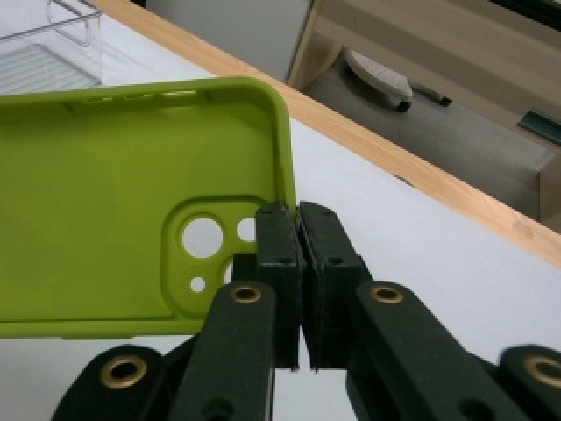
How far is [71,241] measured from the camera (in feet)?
0.320

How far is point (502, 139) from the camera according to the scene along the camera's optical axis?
1.958 m

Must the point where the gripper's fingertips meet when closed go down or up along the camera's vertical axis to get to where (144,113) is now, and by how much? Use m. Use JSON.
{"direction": "up", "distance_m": 0.034}

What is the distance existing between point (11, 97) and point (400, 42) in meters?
1.407

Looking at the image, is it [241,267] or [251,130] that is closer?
[241,267]

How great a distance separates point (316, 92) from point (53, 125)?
1758mm

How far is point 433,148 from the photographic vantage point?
171.7 centimetres

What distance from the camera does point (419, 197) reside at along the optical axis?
15.86 inches

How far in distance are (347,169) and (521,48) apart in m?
1.090

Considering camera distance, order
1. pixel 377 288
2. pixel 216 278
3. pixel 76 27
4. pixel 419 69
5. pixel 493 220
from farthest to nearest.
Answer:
pixel 419 69, pixel 493 220, pixel 76 27, pixel 216 278, pixel 377 288

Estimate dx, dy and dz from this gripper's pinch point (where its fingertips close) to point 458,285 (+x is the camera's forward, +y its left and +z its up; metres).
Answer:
(0.223, -0.150, -0.058)

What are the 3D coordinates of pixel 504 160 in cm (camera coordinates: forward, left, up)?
(181.9, -103.5, 23.2)

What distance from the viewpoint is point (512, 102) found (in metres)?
1.258

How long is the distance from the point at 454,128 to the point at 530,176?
1.279ft

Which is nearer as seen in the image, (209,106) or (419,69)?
(209,106)

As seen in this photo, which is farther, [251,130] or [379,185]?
[379,185]

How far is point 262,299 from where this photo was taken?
66 millimetres

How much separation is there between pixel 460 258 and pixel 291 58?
50.95 inches

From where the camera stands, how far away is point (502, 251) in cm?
38.1

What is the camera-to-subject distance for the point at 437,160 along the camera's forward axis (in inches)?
65.33

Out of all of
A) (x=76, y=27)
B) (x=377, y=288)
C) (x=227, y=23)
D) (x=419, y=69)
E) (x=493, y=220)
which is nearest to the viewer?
(x=377, y=288)

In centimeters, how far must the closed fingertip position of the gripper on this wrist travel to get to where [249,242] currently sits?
1.7

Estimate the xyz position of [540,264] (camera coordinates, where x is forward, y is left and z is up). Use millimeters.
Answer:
(386, -255, -52)

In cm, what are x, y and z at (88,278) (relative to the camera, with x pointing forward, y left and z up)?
(9.5, 4.9, -1.7)

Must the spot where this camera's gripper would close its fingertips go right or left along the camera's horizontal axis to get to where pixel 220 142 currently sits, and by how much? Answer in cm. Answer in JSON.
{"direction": "left", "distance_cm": 1.9}

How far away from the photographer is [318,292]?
0.073 metres

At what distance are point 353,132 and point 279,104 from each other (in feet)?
1.349
